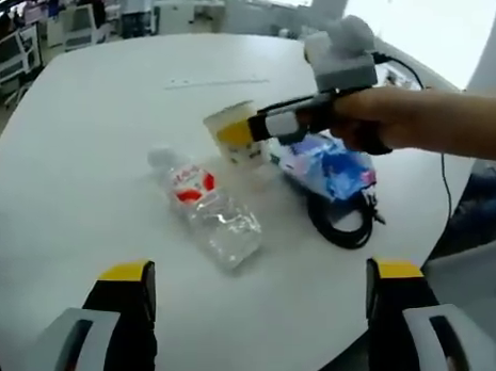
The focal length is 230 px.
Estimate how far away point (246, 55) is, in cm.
74.8
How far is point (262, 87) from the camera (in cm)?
56.3
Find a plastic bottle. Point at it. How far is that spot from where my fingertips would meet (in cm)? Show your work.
Where the fingertips would meet: pixel (250, 254), depth ≈ 12.4 cm
Plastic bottle: pixel (223, 224), depth ≈ 22.2 cm
Ahead = object depth − fingertip depth = 22.2 − 12.4 = 9.8 cm
Right of the fingertips ≈ -2.9 cm
Down from the fingertips ≈ 0.7 cm
Straight-line distance = √(ahead² + right² + down²) = √(9.8² + (-2.9)² + 0.7²) = 10.2 cm
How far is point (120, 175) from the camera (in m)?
0.28
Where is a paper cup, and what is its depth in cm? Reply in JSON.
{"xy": [246, 157], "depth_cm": 28.1}
